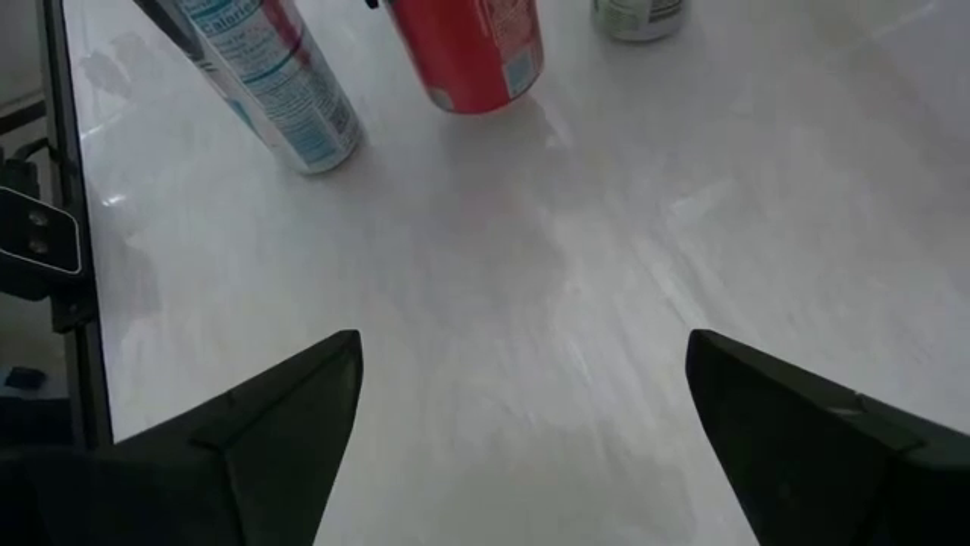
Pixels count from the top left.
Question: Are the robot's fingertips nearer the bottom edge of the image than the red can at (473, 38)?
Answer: Yes.

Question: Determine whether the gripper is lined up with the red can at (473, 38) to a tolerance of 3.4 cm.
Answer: No

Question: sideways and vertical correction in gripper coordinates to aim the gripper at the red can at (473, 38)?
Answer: 1.5 cm left, 7.7 cm up.

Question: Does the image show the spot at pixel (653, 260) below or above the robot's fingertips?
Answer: Above.

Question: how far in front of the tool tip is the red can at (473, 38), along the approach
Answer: About 14.4 cm.

